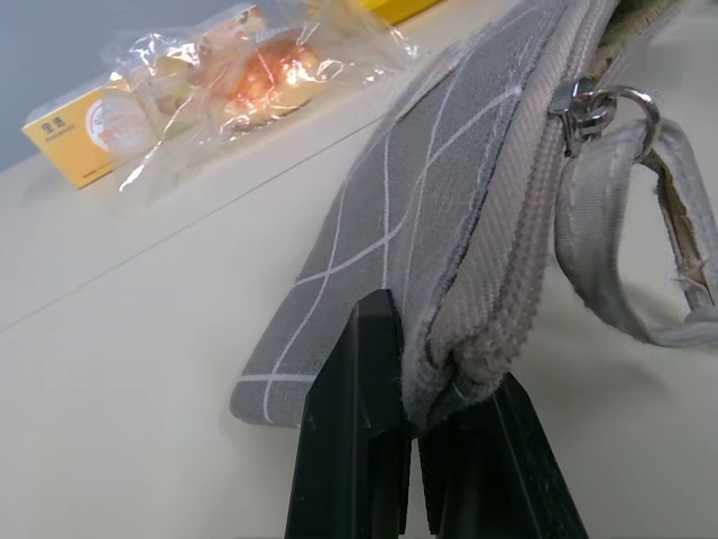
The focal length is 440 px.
As seen in the photo, which lies farther from the camera: point x=356, y=96 or point x=692, y=439? Reply in plain English.
=> point x=356, y=96
From where the camera stands, is point x=178, y=112 or point x=353, y=267 closer? Reply in plain English.
=> Going with point x=353, y=267.
Please tell me the depth of point x=273, y=191 as seen from the camera. Report lengths in m. Reply in plain English.
=> It's roughly 0.257 m from the lens.
